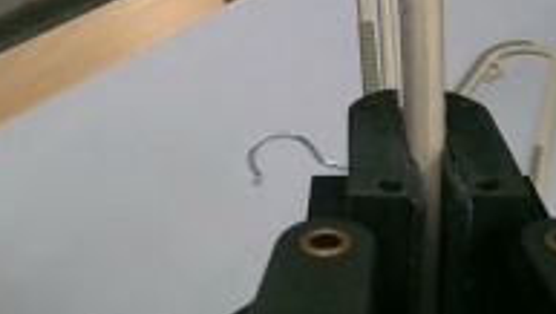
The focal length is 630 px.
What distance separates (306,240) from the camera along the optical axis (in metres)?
0.073

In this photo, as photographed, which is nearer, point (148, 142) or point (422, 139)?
point (422, 139)

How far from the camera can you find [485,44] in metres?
0.543

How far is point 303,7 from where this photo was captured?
0.572 metres

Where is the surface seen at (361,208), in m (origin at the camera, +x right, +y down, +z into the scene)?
(0.011, 0.006, 0.079)

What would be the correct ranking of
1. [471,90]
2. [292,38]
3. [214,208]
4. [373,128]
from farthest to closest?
[292,38] → [471,90] → [214,208] → [373,128]

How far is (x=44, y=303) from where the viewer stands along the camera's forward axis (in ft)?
1.239

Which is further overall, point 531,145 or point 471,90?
point 471,90

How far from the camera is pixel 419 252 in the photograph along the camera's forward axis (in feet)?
0.274

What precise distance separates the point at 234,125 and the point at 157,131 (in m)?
0.056

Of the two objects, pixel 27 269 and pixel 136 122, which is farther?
pixel 136 122

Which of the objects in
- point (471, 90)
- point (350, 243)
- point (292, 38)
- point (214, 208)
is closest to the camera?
point (350, 243)

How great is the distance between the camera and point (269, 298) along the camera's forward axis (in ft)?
0.209

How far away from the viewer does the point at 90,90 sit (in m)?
0.493

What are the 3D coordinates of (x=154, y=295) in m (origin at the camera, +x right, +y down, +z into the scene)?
(-0.070, 0.079, 0.381)

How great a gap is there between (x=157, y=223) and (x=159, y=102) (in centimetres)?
11.2

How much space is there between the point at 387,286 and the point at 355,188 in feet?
0.043

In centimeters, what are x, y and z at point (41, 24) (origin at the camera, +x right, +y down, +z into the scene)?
(-54.0, -30.9, 149.1)

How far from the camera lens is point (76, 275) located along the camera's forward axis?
0.389 m

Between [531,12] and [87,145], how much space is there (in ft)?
1.370

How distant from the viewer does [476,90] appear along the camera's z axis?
19.82 inches
